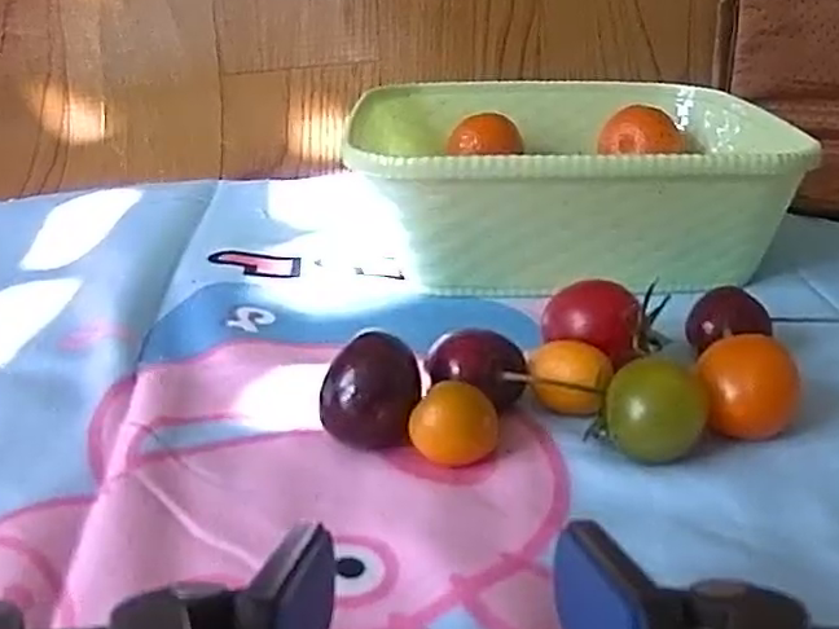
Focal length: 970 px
(1) If a crop box centered on the green tomato @ x=655, y=409 were slid until it was centered on the dark cherry @ x=370, y=390, would it slide right or left?
Solution: Left
(2) Tracing a straight line with your finger from the larger orange tomato @ x=747, y=383 toward the small orange tomato @ x=455, y=422, do you move left or right?
Solution: Left
(3) Drawing a vertical divider line midway between the dark cherry @ x=370, y=390 and the green tomato @ x=655, y=409, which side of it is the dark cherry @ x=370, y=390 on, left or right?
Solution: Left
(4) Going sideways from the left border of the picture to the larger orange tomato @ x=747, y=383, would the path cross the small orange tomato @ x=455, y=422's horizontal position?
Solution: Yes
(5) Which way should the yellow-orange tomato @ x=571, y=375 slide to get closer to the centre of the photo, right or left?
Solution: Left
